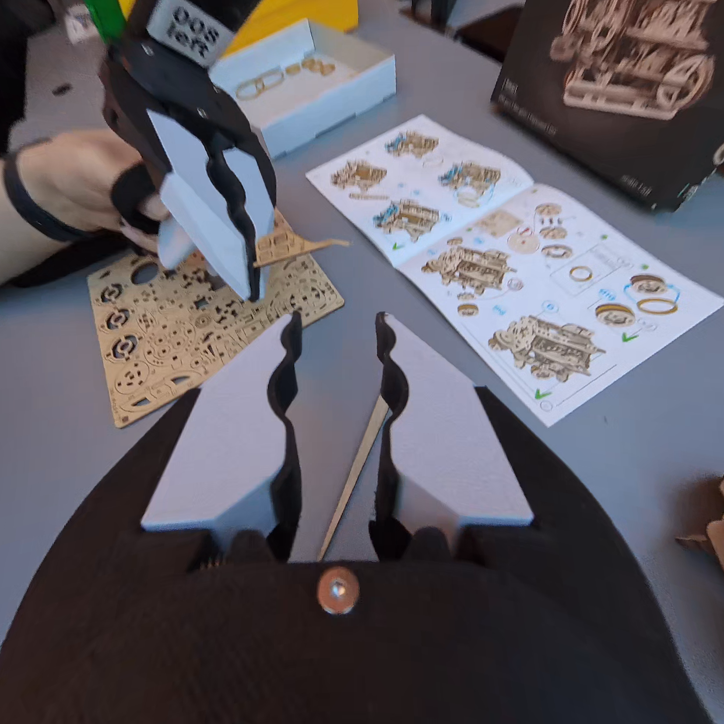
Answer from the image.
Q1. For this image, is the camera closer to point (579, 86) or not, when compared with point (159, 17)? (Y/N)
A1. N

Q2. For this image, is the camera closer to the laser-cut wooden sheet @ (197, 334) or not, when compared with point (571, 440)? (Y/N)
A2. N

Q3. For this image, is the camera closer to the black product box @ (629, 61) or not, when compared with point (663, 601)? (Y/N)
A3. N

